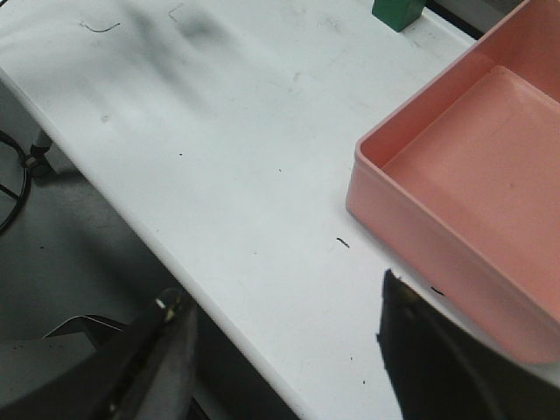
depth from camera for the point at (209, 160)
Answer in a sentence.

Its depth is about 46.1 cm.

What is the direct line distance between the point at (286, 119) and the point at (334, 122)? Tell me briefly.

roughly 5.6 cm

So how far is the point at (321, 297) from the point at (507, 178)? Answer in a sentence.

The distance is about 24.8 cm.

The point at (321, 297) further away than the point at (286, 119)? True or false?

false

